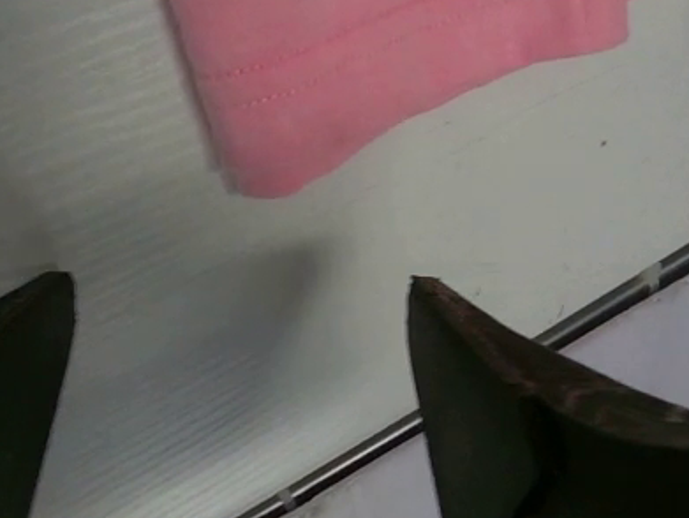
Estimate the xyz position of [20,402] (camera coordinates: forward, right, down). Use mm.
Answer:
(114, -55, 25)

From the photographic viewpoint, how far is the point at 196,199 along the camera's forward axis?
154mm

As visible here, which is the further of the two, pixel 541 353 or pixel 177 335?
pixel 177 335

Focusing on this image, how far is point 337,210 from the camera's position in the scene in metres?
0.178

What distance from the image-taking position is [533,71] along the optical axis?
19.1 centimetres

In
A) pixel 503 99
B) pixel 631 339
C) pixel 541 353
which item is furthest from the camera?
pixel 631 339

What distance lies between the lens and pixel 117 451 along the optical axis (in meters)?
0.180

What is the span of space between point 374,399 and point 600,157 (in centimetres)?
10.4

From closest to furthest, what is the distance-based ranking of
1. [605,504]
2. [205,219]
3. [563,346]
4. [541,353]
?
1. [605,504]
2. [541,353]
3. [205,219]
4. [563,346]

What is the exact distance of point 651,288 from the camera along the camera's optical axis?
0.282m

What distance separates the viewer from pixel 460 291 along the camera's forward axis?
222 millimetres

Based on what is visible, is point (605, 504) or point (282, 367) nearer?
point (605, 504)

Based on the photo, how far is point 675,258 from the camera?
28.2 centimetres

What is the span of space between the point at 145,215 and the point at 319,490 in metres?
0.124

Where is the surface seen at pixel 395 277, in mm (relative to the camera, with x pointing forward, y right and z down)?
(203, 14, 5)

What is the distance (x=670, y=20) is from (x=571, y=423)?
0.579 feet

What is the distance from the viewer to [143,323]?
0.163 meters

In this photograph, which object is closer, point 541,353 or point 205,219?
point 541,353

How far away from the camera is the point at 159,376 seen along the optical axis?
174 millimetres

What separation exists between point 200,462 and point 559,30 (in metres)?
0.150

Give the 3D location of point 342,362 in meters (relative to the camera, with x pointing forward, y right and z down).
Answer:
(0.209, -0.001, 0.030)

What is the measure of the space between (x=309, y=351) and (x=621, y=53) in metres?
0.125

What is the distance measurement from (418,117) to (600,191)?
0.285ft
